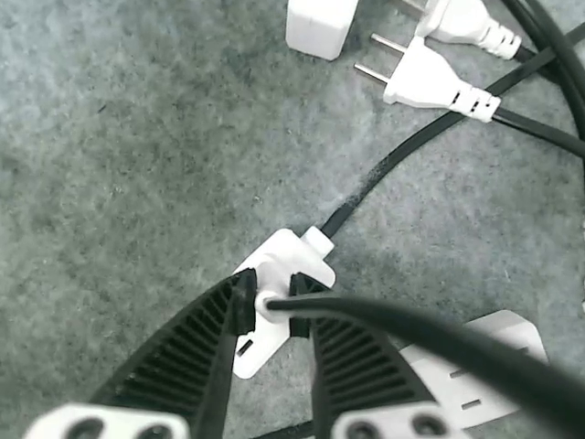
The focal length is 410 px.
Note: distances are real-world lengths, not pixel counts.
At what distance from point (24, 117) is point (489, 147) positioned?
16.4 cm

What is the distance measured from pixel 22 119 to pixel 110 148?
32 millimetres

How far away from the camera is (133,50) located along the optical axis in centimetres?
14.2

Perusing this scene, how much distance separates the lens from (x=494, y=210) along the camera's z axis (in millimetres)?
150

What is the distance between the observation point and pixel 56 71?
14.2cm

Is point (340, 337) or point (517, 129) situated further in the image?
point (517, 129)

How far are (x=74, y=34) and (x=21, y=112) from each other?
33 mm

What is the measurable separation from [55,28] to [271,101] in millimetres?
78

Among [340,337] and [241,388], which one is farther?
[241,388]

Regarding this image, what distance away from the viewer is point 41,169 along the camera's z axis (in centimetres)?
14.4

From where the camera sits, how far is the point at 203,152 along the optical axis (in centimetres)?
14.6

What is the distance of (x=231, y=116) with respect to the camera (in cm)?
14.5

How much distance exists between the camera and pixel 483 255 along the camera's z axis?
0.152 metres

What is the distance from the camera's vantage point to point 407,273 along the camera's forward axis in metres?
0.151

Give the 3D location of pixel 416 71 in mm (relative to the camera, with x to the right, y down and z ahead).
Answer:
(39, -51, 141)

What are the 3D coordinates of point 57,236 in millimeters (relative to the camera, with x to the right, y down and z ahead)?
(-86, 6, 146)

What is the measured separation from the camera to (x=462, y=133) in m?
0.148

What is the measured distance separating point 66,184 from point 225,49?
0.073 metres

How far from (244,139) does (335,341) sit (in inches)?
3.12

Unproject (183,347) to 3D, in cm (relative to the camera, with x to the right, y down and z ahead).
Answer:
(-2.7, 2.9, 9.3)

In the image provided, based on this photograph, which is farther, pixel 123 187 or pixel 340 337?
pixel 123 187
